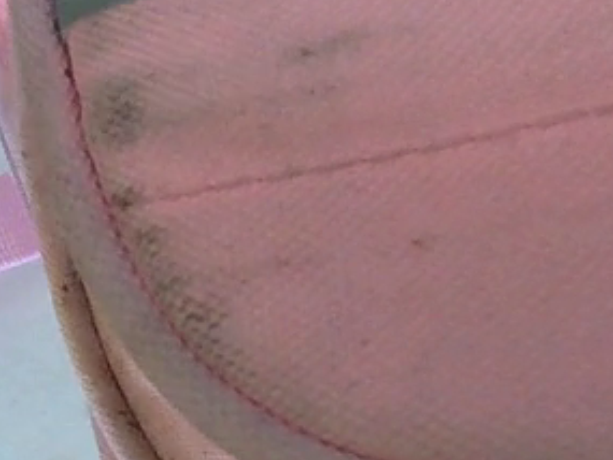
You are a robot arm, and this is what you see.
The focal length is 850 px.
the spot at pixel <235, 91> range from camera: 9 cm
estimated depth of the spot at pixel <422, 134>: 8 cm
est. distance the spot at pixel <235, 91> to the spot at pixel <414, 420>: 4 cm
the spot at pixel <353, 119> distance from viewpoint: 8 cm
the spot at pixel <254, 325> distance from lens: 8 cm
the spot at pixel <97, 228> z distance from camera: 8 cm
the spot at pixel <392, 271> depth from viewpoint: 8 cm
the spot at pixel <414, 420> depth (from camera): 7 cm
